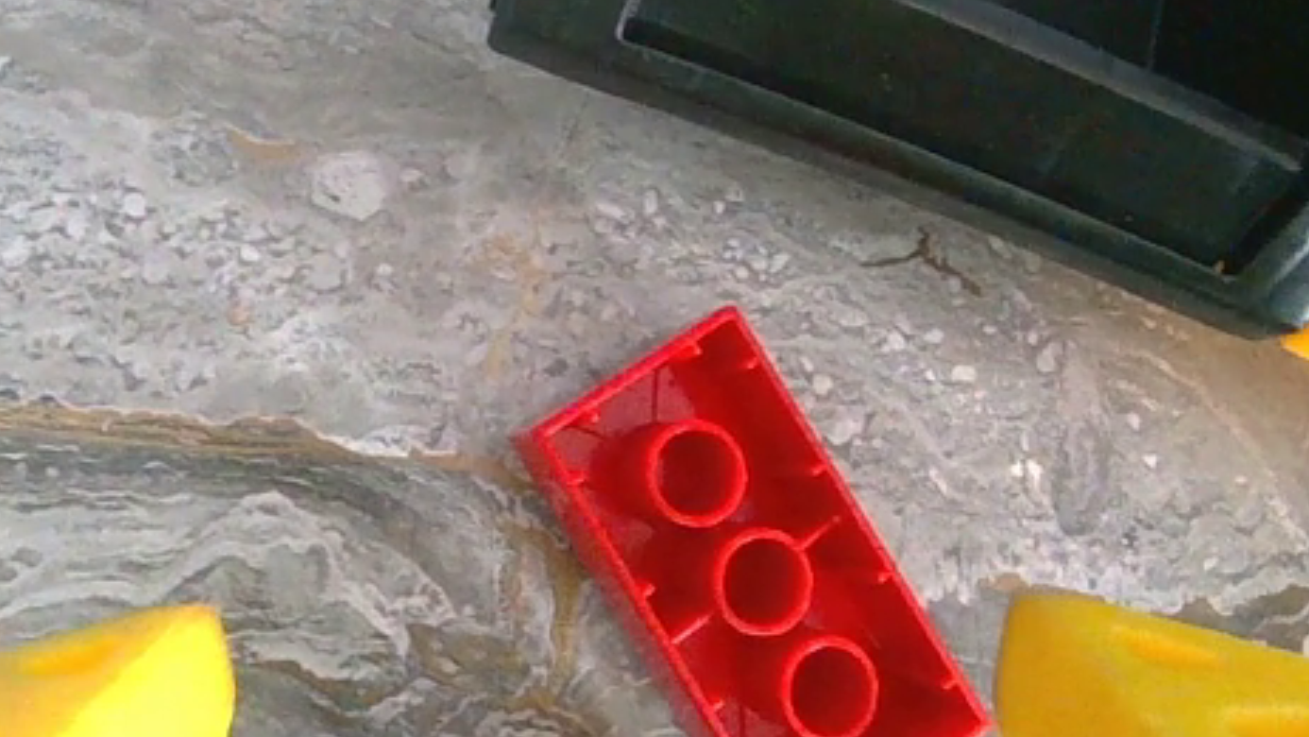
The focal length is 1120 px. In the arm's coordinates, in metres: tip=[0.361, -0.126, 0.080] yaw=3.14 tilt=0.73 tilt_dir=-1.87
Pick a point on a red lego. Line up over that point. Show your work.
Red lego: pixel (687, 477)
Spot straight below the gripper: (492, 608)
Gap right in the picture ≈ 0.022 m
Gap up in the picture ≈ 0.017 m
Picture right, in the arm's axes = (cos(yaw), sin(yaw)) = (cos(3.14), sin(3.14)) = (-1.000, 0.002)
Picture up, in the arm's axes = (-sin(yaw), cos(yaw)) = (-0.002, -1.000)
Move = gap right × picture right + gap up × picture up = 0.022 × (-1.000, 0.002) + 0.017 × (-0.002, -1.000) = (-0.022, -0.017) m
New position = tip + move = (0.361, -0.126) + (-0.022, -0.017) = (0.339, -0.143) m
Distance to move = √((-0.022)² + (-0.017)²) = 0.028 m
Lined up before moving (within 0.02 m)? 0.028 ≥ 0.02, so no
